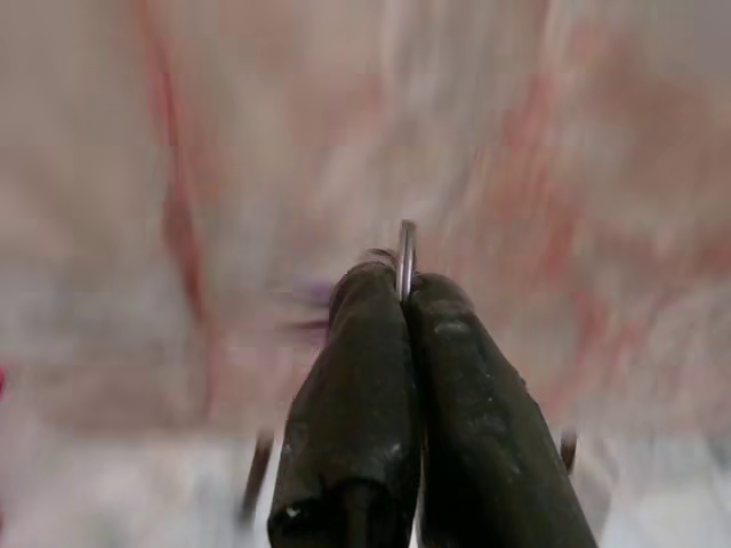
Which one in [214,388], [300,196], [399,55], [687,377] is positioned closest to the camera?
[399,55]

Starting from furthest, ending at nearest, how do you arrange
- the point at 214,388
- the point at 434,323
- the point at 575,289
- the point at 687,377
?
1. the point at 687,377
2. the point at 214,388
3. the point at 575,289
4. the point at 434,323

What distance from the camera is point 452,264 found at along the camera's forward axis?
0.922ft

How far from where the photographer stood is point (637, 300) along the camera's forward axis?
1.153 ft

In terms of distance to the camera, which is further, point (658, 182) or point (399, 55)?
point (658, 182)

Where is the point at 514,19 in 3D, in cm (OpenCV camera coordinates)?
(5.6, -9.3, 16.9)

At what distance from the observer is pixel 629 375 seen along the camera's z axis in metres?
0.467

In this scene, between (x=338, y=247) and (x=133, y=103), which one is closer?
(x=133, y=103)

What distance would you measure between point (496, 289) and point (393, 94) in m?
0.169

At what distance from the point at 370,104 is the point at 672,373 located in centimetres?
46.3

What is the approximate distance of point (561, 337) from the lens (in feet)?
1.261

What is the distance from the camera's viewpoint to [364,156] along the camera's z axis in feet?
0.681

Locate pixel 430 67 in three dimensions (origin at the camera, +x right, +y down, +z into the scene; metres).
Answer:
(0.026, -0.080, 0.179)

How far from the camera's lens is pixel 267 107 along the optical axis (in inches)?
7.23

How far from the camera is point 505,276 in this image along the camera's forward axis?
30.0 centimetres

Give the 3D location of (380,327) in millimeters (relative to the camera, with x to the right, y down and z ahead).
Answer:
(3, 8, 68)

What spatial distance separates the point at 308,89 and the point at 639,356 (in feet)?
1.346

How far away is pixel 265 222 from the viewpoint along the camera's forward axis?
0.231m

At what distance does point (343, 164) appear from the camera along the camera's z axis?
0.209 meters

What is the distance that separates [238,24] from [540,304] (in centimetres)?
26.9

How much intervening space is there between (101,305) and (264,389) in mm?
164

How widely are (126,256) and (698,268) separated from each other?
0.371m

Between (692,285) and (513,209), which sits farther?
(692,285)
